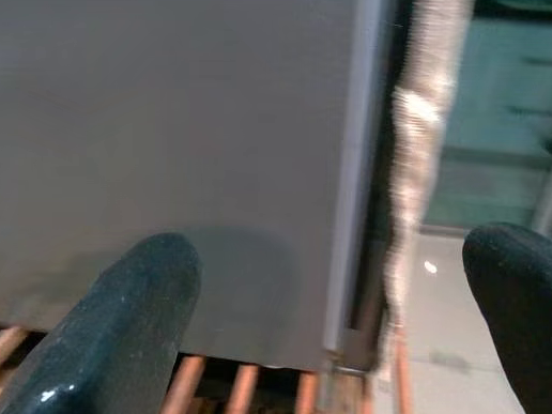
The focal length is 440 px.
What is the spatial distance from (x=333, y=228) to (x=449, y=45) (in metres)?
0.121

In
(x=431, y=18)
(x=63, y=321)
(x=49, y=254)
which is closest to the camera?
(x=63, y=321)

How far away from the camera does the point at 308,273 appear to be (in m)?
0.294

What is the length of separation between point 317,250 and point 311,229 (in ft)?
0.055

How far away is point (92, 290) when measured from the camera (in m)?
0.071

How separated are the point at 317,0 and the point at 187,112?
9.4 centimetres

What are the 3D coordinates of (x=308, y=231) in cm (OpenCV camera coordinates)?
(2.0, 1.6, 27.5)

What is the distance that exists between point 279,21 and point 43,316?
0.328 meters

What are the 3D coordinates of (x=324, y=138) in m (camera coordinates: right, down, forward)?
(0.027, -0.038, 0.240)

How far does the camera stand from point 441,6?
20.1 cm

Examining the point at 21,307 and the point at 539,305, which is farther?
the point at 21,307

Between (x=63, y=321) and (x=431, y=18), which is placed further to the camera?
(x=431, y=18)

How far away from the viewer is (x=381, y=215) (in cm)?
25.4

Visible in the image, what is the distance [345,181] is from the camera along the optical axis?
0.820ft

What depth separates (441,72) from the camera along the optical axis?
220 mm

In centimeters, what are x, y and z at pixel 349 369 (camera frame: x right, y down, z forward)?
(5.7, 12.6, 33.4)

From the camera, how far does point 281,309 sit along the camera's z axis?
318mm

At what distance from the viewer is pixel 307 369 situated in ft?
1.142

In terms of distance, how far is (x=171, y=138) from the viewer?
262 mm

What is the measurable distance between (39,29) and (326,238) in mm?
202

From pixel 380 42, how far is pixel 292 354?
0.787 feet

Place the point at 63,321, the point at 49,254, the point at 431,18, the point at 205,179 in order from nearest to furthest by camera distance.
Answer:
the point at 63,321 → the point at 431,18 → the point at 205,179 → the point at 49,254

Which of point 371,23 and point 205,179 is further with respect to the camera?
point 205,179
